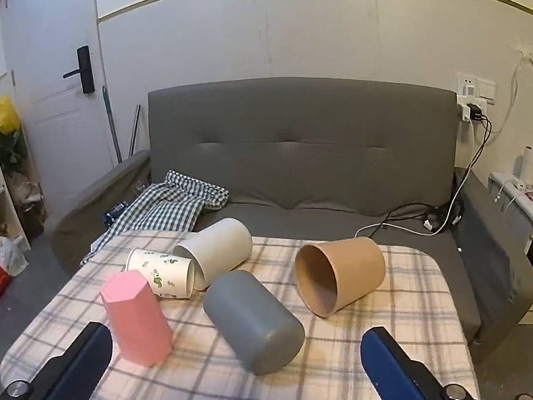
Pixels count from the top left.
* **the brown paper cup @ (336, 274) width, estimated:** 2.9 in
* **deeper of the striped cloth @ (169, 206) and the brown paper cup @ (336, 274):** the striped cloth
